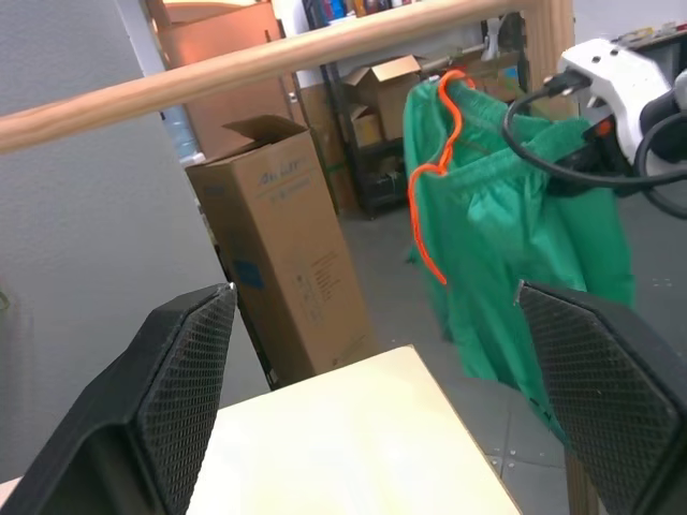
Quick one: depth of the spot at x=449, y=187? [cm] Answer: 36.8 cm
Quick one: depth of the spot at x=461, y=426? [cm] Answer: 33.1 cm
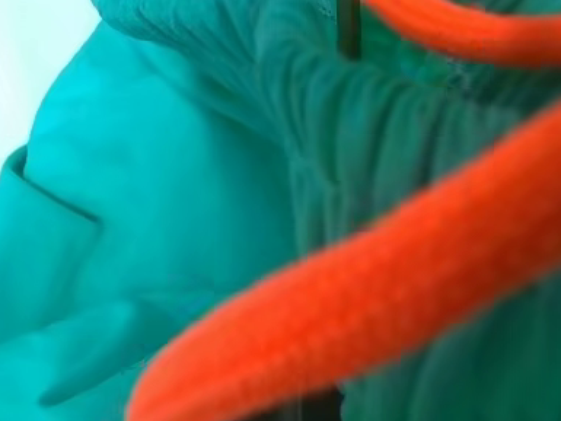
Quick one: depth of the spot at x=283, y=418? [cm] Answer: 6.3 cm
Quick one: depth of the spot at x=464, y=395? [cm] Answer: 6.0 cm
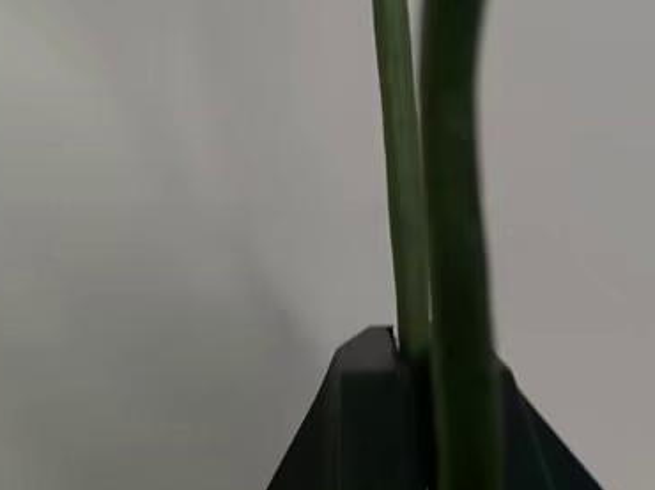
Quick one: depth of the spot at x=303, y=439? [cm] Answer: 7.0 cm
Quick one: depth of the spot at x=369, y=474? [cm] Answer: 6.4 cm
